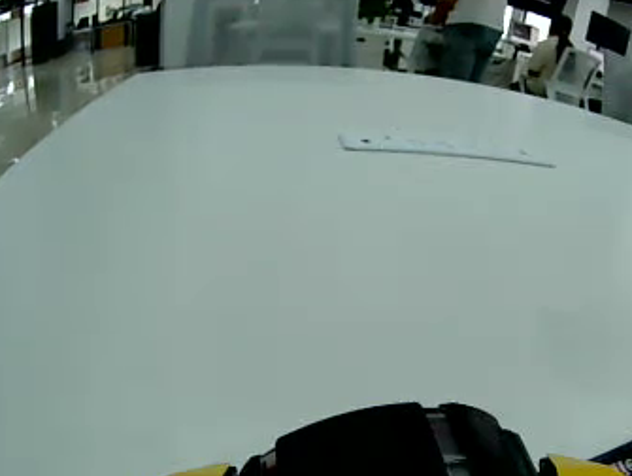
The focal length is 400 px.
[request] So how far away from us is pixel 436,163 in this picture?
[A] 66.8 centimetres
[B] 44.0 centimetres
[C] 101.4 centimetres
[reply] B
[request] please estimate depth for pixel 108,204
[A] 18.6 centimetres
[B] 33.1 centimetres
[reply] B
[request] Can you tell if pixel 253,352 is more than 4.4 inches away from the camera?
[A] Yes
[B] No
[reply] A
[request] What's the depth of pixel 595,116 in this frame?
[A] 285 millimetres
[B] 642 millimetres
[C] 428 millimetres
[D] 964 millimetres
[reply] D
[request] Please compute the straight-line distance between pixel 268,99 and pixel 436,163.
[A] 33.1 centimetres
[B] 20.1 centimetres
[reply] A
